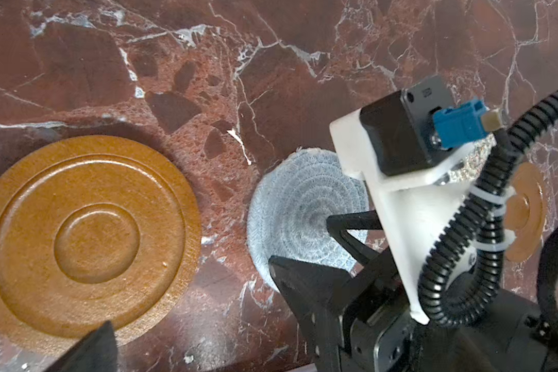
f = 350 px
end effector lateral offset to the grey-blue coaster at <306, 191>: Right: 2.0 centimeters
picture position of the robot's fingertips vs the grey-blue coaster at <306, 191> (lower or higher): Lower
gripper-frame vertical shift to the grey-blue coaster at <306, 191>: Down: 5.3 centimeters
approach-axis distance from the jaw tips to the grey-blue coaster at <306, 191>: 15.5 centimeters
